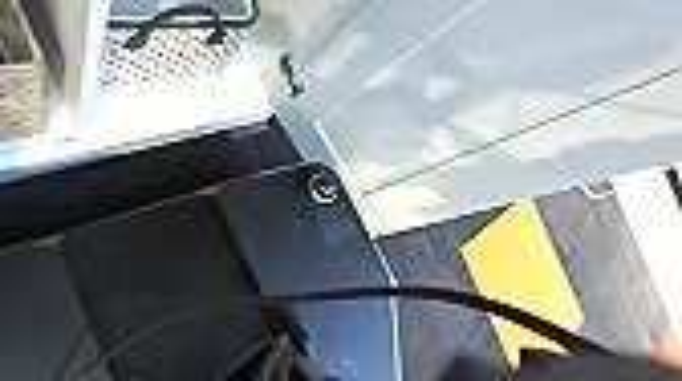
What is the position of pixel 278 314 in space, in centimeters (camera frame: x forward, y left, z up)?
(52.4, 8.3, -16.4)

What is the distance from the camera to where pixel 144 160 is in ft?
2.47

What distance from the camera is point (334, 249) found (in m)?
0.62

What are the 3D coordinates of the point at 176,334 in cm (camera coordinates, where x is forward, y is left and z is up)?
(47.1, 20.7, -17.4)

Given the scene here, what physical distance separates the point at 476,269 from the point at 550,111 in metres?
0.93

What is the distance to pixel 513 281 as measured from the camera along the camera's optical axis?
55.96 inches

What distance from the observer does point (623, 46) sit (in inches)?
16.04

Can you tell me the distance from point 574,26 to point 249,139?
70.0 cm

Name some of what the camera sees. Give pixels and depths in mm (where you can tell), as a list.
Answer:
- round silver fitting (322, 188): 637 mm
- thin black cable (428, 293)

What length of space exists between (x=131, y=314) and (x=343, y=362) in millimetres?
301

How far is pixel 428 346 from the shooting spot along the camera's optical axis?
3.752 ft

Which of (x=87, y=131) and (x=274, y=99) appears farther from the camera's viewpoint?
(x=274, y=99)

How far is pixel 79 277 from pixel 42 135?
32.2 centimetres

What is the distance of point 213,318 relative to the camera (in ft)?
1.65

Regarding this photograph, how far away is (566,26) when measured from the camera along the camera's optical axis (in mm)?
431

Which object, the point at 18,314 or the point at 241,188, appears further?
the point at 241,188

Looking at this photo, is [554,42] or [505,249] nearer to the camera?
[554,42]

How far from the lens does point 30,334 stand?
1.230 feet
